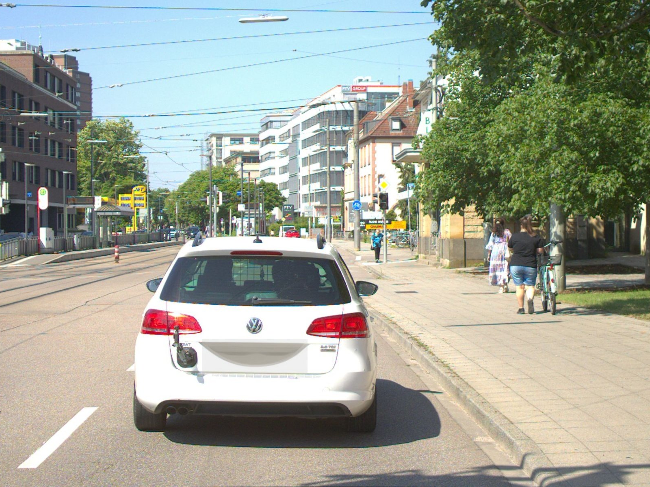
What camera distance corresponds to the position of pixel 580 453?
8852 mm

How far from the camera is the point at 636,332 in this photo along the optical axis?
16957mm

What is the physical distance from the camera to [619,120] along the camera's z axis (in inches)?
1110

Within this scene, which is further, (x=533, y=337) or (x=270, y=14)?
(x=270, y=14)

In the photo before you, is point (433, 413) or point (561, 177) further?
point (561, 177)

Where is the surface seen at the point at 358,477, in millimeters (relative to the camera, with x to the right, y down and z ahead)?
(205, 1405, 8399)

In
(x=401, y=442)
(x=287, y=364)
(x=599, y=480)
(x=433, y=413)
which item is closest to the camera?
(x=599, y=480)

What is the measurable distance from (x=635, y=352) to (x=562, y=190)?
1596 centimetres

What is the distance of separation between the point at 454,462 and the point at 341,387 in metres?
0.87

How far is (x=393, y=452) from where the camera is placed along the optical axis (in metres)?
9.29

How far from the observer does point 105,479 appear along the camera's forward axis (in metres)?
8.26

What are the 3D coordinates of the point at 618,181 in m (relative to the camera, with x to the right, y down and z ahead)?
(6.04, -1.27, 28.68)

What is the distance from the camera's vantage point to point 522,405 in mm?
11008

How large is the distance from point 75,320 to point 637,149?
42.7 feet

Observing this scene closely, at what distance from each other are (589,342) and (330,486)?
850 centimetres

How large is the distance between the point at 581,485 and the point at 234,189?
53.5m

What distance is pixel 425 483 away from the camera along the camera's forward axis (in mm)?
8410

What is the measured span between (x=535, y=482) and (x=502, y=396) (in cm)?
328

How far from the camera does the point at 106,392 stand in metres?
12.5

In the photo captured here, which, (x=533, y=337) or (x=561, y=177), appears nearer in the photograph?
(x=533, y=337)

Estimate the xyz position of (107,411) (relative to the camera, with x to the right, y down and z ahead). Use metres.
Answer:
(-1.76, 1.35, 11.23)

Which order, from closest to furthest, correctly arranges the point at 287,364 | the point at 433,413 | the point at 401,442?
the point at 287,364, the point at 401,442, the point at 433,413

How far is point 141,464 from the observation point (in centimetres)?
883
